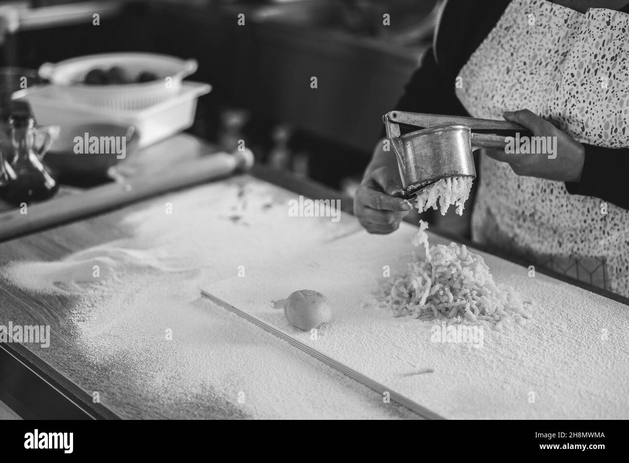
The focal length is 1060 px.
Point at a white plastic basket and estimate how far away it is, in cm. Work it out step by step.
Position in the image: (140, 119)
Edges: (13, 96), (192, 115)
Size in the image = sqrt((192 - 13)^2 + (115 - 96)^2) = 180 px
True size: about 30.8 cm
Distance from the camera = focal length * true size / size in the image = 1060 * 30.8 / 180 = 181.4 cm
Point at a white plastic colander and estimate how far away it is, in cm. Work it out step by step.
Position in the image: (119, 92)
Edges: (41, 77), (196, 69)
Size in the image = sqrt((196 - 41)^2 + (77 - 69)^2) = 155 px
True size: about 26.6 cm
Distance from the camera = focal length * true size / size in the image = 1060 * 26.6 / 155 = 181.9 cm
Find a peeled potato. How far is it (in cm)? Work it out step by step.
Position in the image: (307, 309)
Edges: (283, 307), (331, 311)
Size in the image = sqrt((331 - 283)^2 + (311 - 307)^2) = 48 px
True size: about 5.7 cm
Distance from the camera = focal length * true size / size in the image = 1060 * 5.7 / 48 = 125.9 cm
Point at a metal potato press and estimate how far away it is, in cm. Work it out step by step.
Position in the image: (441, 145)
Edges: (395, 154), (527, 131)
Size in the image = sqrt((527 - 395)^2 + (154 - 131)^2) = 134 px
True size: about 15.7 cm
Distance from the camera = focal length * true size / size in the image = 1060 * 15.7 / 134 = 124.2 cm
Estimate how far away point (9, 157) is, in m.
1.594
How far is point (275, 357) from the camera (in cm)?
122.6
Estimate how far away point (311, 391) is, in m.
1.170
